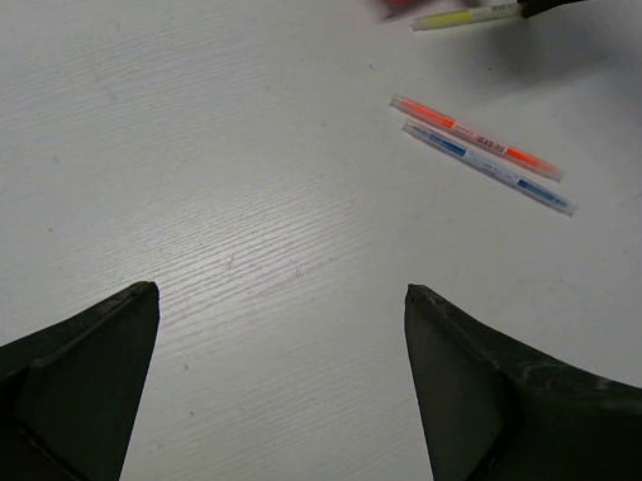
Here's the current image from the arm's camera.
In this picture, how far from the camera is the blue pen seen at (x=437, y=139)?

39.6 cm.

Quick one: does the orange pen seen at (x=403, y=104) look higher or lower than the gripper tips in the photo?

Higher.

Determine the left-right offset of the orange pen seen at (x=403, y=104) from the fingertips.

Right by 8.9 cm.

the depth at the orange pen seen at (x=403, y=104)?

40.1 cm.

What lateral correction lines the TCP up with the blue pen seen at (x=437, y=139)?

Right by 11.6 cm.

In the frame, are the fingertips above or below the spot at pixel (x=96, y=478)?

Above.

